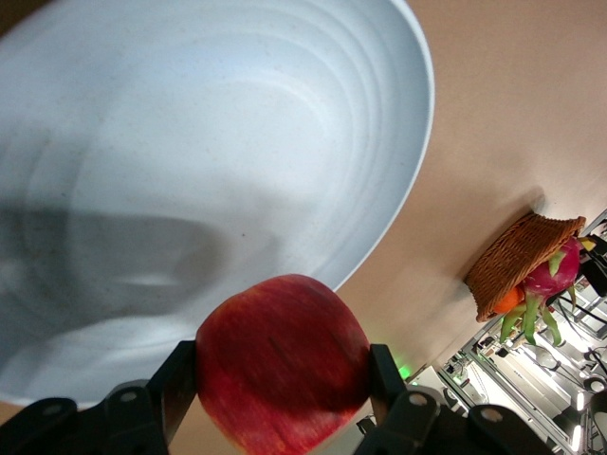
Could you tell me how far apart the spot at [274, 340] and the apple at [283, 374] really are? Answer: ~11 millimetres
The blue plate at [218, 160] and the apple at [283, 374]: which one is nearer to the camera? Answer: the apple
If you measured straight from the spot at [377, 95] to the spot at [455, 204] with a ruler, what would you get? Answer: ~228 millimetres
